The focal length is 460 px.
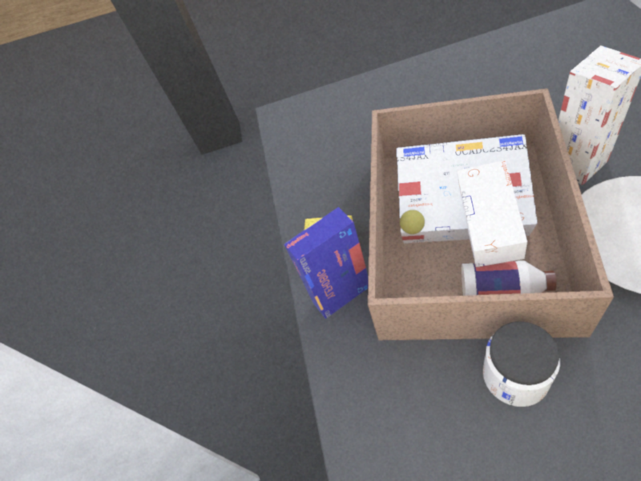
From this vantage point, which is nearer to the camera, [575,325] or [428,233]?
[575,325]

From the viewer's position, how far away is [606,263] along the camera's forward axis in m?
0.705

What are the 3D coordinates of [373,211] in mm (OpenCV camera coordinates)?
(83, -46, 722)

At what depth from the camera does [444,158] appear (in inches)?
30.70

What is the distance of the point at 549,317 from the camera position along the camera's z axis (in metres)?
0.621

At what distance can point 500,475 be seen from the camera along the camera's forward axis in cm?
58.7

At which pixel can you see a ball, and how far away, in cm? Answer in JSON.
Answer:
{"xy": [412, 221], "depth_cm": 72.0}

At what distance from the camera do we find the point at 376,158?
786 millimetres

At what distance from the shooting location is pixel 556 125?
0.740m

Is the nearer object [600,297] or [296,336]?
[600,297]

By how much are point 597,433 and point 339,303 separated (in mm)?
391

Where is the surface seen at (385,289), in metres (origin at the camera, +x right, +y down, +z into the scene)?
(0.107, 0.082, 0.771)

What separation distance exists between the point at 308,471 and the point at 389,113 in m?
0.957

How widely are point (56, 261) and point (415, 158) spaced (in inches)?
67.42

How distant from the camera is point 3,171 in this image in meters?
2.400

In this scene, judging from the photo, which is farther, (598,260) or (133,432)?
(133,432)

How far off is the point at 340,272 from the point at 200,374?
0.962m

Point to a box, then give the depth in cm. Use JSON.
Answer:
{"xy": [492, 214], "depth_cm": 62.6}

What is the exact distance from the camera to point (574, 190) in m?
0.663
